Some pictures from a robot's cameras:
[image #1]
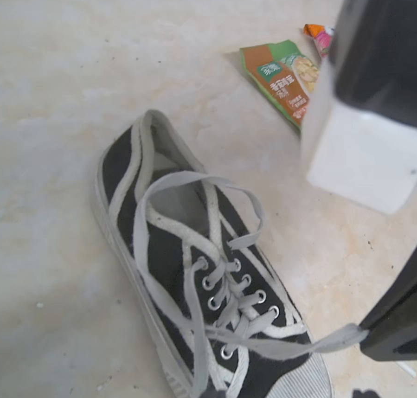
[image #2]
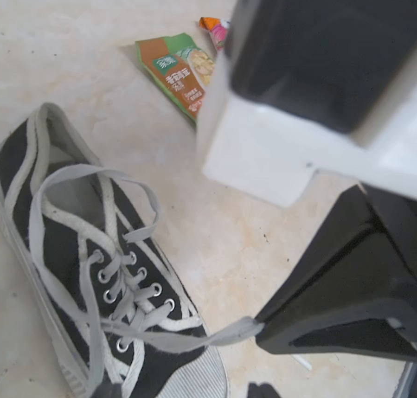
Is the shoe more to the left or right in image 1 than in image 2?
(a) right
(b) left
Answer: (a) right
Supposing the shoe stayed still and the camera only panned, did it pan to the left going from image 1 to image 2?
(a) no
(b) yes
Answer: (a) no
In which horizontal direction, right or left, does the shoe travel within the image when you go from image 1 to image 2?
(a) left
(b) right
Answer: (a) left
